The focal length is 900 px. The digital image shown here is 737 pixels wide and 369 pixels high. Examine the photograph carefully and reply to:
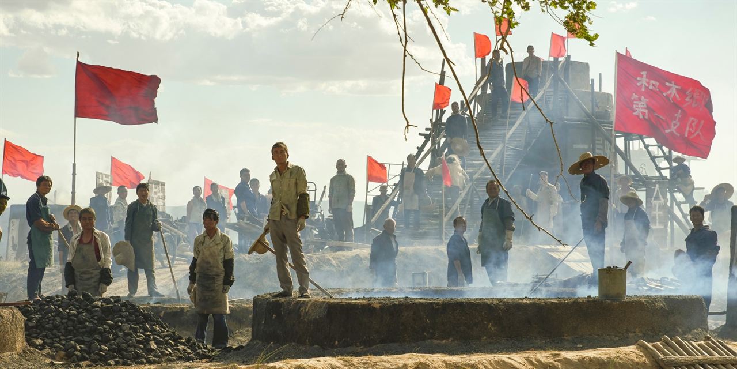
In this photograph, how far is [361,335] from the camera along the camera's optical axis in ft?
26.7

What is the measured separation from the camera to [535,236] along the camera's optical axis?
2386 cm

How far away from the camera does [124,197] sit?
66.5ft

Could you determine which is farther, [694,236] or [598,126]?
[598,126]

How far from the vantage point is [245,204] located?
2141 cm

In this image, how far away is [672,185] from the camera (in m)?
27.5

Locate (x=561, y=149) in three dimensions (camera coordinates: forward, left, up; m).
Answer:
(28.42, -6.09, 1.10)

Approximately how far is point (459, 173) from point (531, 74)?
430cm

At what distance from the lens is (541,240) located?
2358 cm

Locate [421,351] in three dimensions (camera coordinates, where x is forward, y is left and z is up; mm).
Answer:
(7957, -470, -1476)

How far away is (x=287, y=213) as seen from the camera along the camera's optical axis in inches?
353

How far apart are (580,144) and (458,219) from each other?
15.5 metres

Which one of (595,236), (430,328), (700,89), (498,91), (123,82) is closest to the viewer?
(430,328)

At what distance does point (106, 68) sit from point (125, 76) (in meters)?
0.35

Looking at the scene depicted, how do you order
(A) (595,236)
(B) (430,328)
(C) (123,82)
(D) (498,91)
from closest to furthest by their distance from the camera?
(B) (430,328) → (A) (595,236) → (C) (123,82) → (D) (498,91)

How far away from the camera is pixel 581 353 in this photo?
25.5 feet

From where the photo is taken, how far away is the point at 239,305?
39.0 ft

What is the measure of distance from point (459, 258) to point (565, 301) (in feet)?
18.8

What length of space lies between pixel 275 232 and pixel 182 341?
1816mm

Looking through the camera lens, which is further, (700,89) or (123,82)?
(700,89)

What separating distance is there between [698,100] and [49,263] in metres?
14.7

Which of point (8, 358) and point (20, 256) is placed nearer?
point (8, 358)

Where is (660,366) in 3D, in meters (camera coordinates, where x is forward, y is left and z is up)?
(7.80, -2.52, -1.57)
